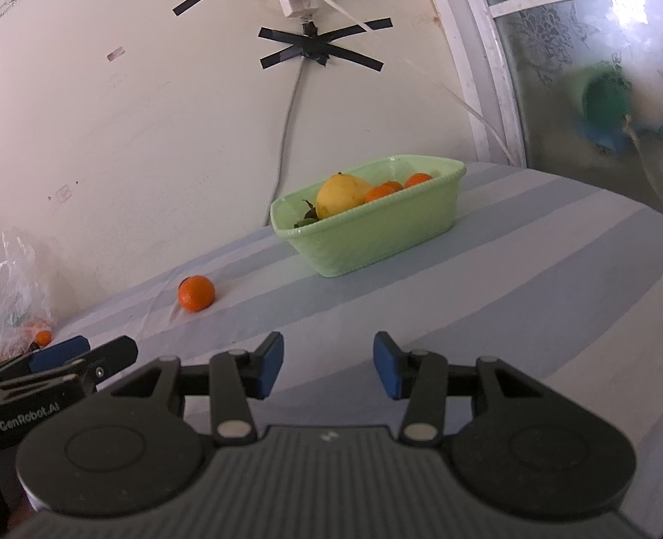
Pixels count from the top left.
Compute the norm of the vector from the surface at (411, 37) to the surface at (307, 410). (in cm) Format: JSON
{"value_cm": 56.9}
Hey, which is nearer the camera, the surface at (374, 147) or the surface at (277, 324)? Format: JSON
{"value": "surface at (277, 324)"}
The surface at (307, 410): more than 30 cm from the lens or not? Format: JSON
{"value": false}
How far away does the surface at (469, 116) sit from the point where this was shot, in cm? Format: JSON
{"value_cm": 50.6}
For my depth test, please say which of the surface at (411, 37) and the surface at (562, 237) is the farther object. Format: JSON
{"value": "surface at (411, 37)"}
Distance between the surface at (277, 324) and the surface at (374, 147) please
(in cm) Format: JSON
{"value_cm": 38.1}
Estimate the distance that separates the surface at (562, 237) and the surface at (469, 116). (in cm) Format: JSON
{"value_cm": 42.1}
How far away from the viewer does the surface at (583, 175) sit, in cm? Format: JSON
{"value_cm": 36.9}
